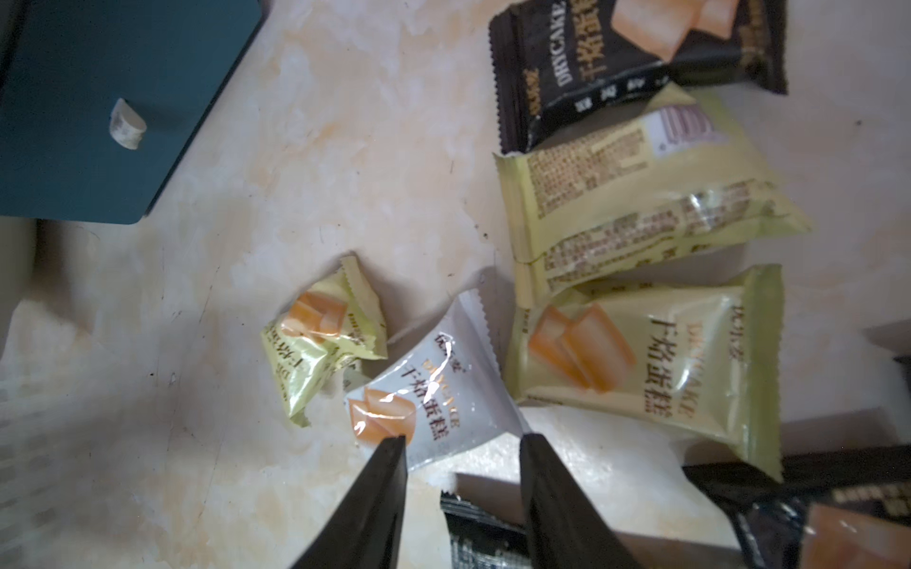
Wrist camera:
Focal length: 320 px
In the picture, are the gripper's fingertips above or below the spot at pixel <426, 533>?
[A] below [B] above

B

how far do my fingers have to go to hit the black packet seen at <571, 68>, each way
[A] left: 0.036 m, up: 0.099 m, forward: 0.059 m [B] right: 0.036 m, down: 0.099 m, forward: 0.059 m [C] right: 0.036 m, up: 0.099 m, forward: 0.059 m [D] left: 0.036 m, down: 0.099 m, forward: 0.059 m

C

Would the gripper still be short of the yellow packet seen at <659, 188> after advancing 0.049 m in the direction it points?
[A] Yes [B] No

B

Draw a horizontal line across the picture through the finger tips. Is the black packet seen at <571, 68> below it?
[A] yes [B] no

B

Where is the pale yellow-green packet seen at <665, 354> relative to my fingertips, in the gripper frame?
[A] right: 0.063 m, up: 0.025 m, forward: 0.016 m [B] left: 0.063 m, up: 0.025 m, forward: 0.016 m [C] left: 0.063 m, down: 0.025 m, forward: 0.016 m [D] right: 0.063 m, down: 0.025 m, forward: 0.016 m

A

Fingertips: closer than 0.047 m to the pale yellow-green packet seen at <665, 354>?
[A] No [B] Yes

A

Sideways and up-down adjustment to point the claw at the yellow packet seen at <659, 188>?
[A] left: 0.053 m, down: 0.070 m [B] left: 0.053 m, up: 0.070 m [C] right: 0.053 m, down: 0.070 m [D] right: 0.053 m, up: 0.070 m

D

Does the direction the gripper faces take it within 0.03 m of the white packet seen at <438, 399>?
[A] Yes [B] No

A

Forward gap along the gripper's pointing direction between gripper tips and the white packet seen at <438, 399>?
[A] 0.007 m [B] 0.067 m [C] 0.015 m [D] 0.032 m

D

